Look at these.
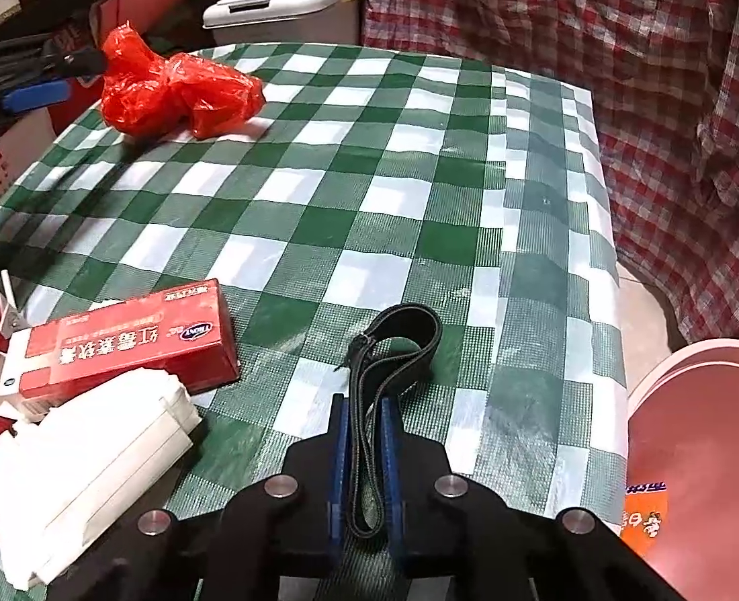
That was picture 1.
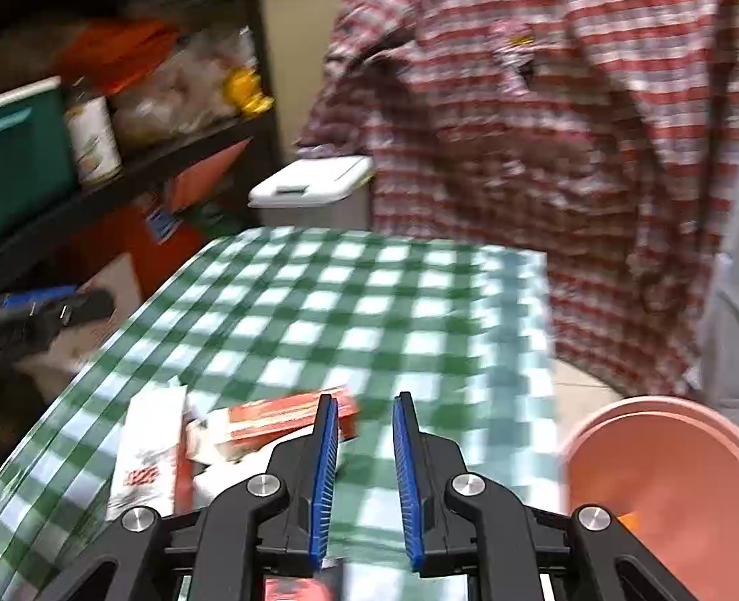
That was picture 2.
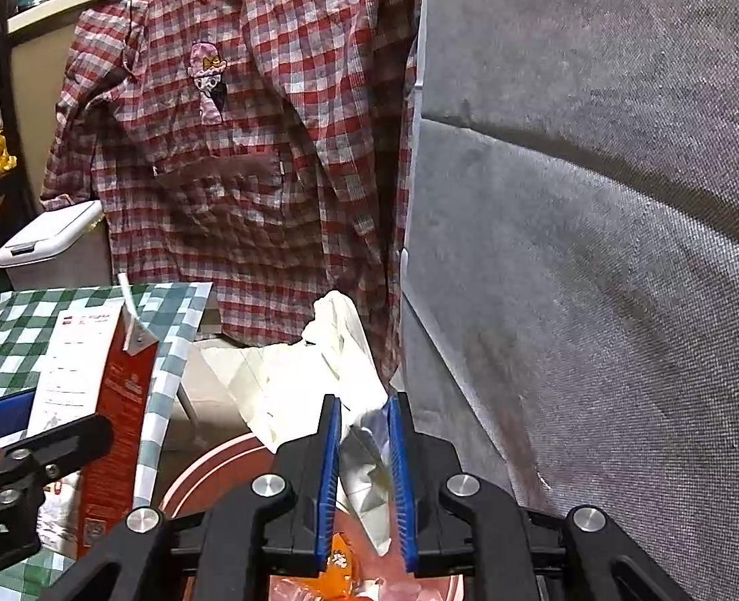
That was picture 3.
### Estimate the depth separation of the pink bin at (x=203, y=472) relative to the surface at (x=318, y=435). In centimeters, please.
22.5

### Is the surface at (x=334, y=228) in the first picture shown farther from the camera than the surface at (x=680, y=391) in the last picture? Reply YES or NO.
YES

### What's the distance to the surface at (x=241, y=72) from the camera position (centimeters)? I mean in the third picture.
54.5

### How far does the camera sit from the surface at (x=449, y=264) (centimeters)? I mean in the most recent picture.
33.1

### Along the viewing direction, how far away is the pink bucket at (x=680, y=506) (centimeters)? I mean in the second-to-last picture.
31.7

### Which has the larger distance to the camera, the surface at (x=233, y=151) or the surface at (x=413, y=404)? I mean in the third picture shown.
surface at (x=233, y=151)

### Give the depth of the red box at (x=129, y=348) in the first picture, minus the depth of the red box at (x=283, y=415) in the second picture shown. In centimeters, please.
-14.9

